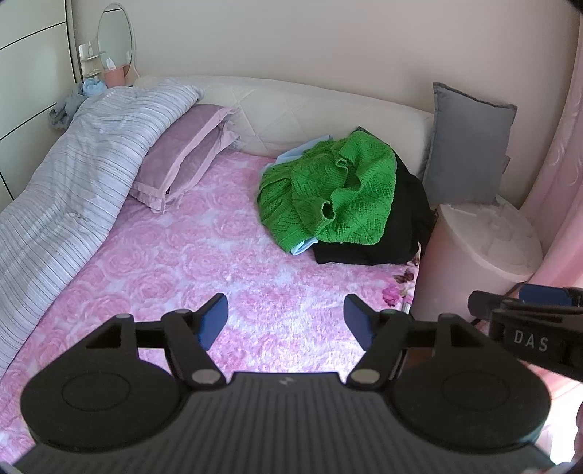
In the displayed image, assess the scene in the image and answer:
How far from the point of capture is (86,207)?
615 millimetres

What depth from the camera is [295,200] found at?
0.67 metres

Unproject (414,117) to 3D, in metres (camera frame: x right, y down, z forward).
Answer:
(0.428, -0.382, 0.776)

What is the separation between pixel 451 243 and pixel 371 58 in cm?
70.6

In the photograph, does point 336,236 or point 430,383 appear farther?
point 336,236

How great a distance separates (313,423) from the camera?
1.77 inches

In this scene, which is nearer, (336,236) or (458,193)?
(336,236)

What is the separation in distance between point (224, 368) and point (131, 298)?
0.29m

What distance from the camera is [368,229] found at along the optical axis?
60.0 centimetres

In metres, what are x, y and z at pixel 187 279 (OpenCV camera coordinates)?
(-0.241, 0.114, 0.626)

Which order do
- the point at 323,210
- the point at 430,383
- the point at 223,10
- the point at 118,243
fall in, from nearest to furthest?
1. the point at 430,383
2. the point at 323,210
3. the point at 118,243
4. the point at 223,10

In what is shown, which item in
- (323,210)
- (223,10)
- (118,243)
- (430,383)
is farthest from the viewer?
(223,10)

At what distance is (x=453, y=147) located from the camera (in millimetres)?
702

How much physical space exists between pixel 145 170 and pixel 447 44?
110.4cm

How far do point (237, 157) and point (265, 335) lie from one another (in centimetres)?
70.4

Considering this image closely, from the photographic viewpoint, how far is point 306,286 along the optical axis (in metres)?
0.61

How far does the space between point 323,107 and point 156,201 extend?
620 millimetres

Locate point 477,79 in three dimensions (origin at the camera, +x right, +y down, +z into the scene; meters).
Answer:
(0.693, -0.554, 0.678)

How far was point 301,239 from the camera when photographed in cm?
66.5

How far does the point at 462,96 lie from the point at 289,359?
0.85 meters

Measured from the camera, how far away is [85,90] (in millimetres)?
1098

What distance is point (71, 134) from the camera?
75.5cm
